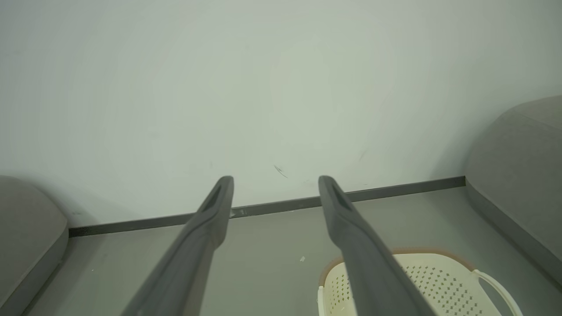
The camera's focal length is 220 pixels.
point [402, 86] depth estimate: 541 mm
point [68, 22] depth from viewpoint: 422 mm
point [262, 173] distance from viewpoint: 672 mm
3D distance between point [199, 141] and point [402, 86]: 559 mm
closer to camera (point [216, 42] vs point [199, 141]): point [216, 42]
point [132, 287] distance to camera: 554 mm
